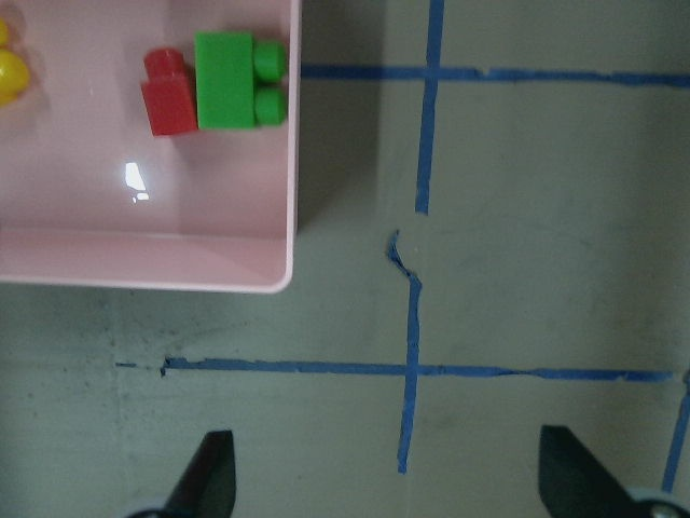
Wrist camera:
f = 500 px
measured distance the surface at 167,230 to the surface at 613,126 (millimetres): 349
the surface at 19,212 depth from viewpoint (millimetres): 394
depth to the surface at 613,126 (millimetres): 373
the surface at 488,153 depth from viewpoint (millimetres): 379
greater camera distance (the surface at 574,491, the surface at 391,135): surface at 391,135
